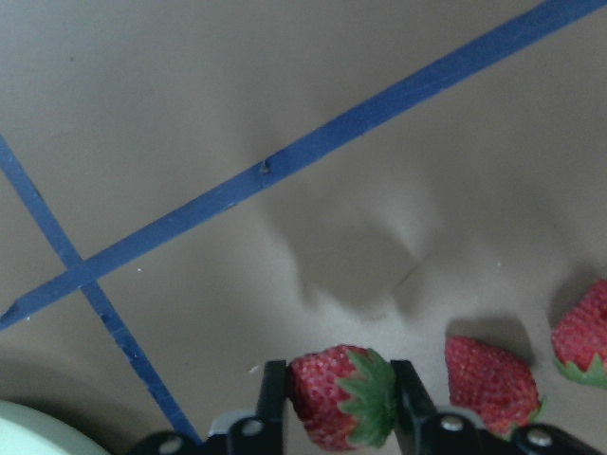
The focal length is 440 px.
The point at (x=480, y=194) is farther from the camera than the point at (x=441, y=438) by 51 mm.
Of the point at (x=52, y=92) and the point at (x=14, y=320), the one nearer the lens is the point at (x=52, y=92).
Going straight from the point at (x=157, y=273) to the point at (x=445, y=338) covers 122 mm.
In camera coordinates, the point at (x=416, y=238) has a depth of 165 mm.
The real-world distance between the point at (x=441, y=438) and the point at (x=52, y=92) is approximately 184 mm.
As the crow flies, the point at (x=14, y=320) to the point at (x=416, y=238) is 192 mm.
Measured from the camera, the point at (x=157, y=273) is 190 mm away.
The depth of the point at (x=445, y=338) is 174 mm.
